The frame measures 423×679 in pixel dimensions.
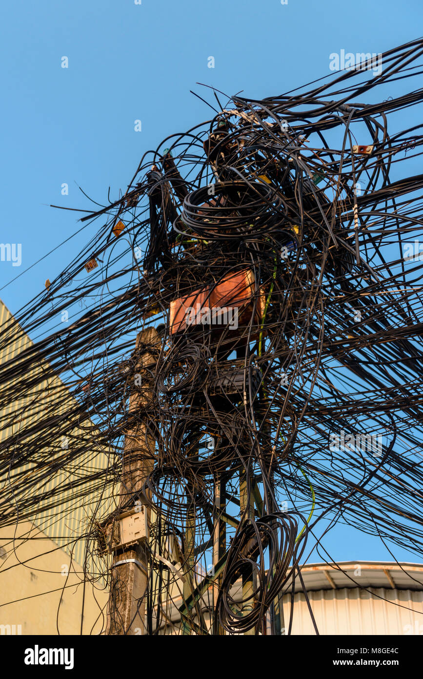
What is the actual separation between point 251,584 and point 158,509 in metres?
0.66

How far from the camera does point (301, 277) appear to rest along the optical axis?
12.8ft

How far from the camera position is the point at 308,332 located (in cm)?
329

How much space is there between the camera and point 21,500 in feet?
14.5

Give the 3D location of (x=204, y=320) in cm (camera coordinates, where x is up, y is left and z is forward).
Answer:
(13, 5, 397)

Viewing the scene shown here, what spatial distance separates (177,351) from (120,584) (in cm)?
143

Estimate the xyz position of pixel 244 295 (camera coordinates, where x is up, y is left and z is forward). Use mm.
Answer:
(294, -224, 3986)

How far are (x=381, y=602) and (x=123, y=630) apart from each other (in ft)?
20.3

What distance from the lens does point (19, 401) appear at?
677 centimetres

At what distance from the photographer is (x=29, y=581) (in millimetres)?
8750

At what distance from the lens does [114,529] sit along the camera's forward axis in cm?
350

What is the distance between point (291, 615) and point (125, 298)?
269cm

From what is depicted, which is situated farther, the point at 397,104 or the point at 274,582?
the point at 397,104

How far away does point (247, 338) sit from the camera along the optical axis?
380 cm

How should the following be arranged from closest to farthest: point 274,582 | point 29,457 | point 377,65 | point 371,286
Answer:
point 274,582, point 377,65, point 371,286, point 29,457

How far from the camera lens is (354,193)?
315cm

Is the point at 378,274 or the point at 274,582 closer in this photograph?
the point at 274,582

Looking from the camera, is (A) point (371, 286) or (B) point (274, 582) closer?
(B) point (274, 582)

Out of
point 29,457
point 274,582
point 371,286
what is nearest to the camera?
point 274,582

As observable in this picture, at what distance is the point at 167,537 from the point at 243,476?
57cm

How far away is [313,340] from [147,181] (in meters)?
1.81

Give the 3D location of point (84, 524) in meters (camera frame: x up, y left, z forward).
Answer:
(-1.46, 1.01, 4.68)

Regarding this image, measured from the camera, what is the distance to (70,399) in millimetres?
4363
